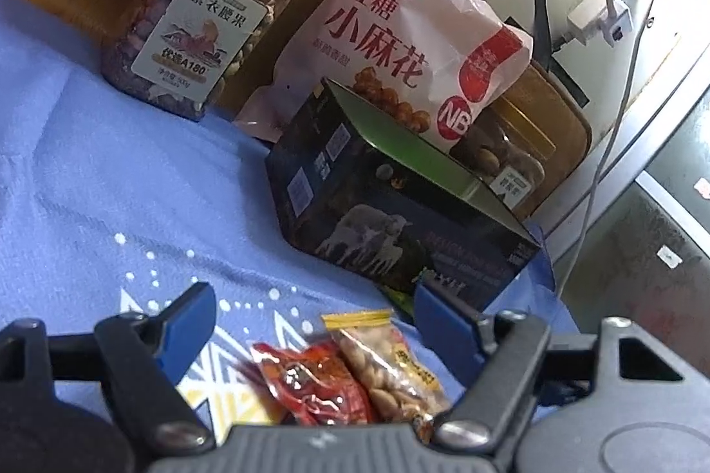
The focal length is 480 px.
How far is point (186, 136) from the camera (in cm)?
32.3
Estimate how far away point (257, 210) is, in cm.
30.8
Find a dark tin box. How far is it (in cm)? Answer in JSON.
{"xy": [365, 197], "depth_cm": 29.1}
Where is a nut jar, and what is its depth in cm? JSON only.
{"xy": [201, 11], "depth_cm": 30.0}
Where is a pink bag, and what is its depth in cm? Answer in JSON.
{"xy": [398, 32], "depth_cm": 38.7}
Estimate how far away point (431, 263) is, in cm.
33.3
